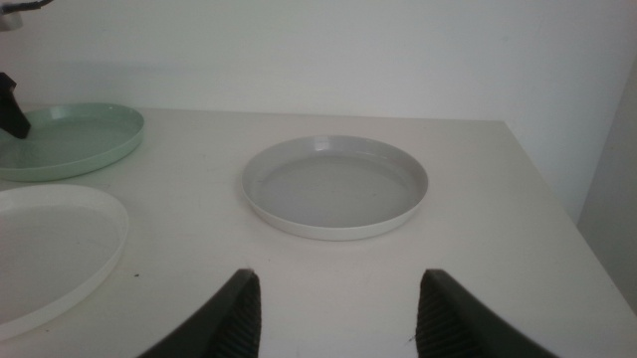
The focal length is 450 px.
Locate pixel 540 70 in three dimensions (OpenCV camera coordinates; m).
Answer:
(0.296, -0.144, 0.583)

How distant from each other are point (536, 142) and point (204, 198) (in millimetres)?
466

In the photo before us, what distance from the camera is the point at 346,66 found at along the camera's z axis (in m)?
0.608

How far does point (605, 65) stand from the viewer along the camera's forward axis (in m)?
0.571

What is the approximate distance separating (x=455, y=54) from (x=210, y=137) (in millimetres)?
335

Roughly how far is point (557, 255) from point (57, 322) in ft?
1.261

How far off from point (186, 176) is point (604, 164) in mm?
553

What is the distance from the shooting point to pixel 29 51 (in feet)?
2.123

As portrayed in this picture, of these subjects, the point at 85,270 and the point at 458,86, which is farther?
the point at 458,86

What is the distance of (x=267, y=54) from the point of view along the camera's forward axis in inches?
24.07

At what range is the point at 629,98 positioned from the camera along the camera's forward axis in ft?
1.870

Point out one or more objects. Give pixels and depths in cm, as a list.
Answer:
- grey-blue bowl (336, 186): 46.9 cm
- green bowl (69, 139): 57.7 cm
- white bowl (50, 248): 38.3 cm

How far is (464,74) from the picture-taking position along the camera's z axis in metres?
0.596

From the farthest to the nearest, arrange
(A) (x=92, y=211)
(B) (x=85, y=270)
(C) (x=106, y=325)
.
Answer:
(A) (x=92, y=211) → (B) (x=85, y=270) → (C) (x=106, y=325)

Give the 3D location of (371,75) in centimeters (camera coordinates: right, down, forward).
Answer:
(8.1, -14.4, 61.0)

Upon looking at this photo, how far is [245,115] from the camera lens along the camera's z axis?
0.653m

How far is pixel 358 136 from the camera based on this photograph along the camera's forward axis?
532mm

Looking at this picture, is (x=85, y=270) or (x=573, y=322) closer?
(x=573, y=322)
